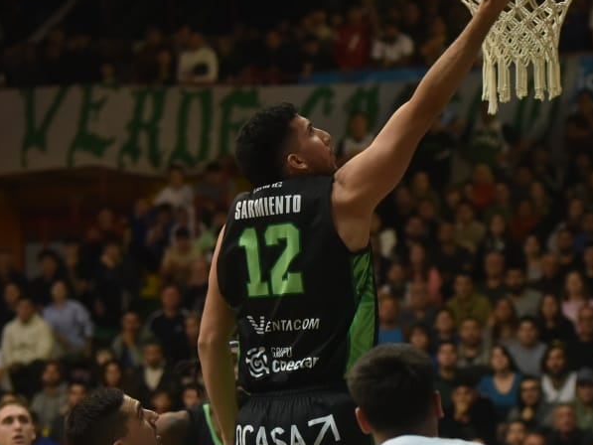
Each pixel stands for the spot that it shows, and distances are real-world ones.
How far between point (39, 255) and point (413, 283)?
4.90 m

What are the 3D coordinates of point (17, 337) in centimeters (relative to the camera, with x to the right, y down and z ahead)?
(-280, 115, 1737)

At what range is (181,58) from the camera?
20796 millimetres

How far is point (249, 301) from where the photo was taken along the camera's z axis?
5.62 metres

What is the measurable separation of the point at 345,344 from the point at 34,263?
58.2 ft

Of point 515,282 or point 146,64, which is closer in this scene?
point 515,282

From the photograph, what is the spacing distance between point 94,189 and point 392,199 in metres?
6.06

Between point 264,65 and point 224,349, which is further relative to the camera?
point 264,65

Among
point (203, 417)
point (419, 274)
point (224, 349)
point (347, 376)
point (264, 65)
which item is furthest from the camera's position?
point (264, 65)

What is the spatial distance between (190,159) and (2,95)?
2596 millimetres

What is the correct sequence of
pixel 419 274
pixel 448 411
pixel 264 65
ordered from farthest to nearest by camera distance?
pixel 264 65 → pixel 419 274 → pixel 448 411

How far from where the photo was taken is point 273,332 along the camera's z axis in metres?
5.55

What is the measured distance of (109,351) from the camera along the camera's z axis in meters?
16.7

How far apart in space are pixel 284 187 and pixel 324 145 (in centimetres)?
23

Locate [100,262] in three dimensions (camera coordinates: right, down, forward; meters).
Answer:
(-2.07, 0.43, 18.33)

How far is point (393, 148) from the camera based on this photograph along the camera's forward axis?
5265 millimetres

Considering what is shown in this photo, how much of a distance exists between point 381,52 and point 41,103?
4.21 metres

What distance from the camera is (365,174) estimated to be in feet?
17.6

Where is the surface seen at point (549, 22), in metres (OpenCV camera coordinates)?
(0.96, -0.76, 6.58)

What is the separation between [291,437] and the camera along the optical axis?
5410 mm

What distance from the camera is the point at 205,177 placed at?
19.5 metres

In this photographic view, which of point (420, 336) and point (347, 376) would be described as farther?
point (420, 336)

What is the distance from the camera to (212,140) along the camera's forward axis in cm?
1986
